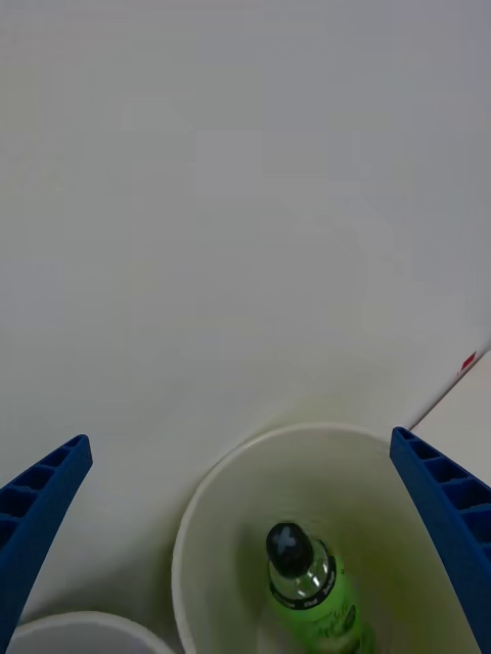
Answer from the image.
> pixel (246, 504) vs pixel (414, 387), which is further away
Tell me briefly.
Pixel (414, 387), I'd say.
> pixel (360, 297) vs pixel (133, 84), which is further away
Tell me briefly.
Pixel (360, 297), I'd say.
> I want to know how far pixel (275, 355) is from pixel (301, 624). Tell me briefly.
Approximately 20.2 centimeters.
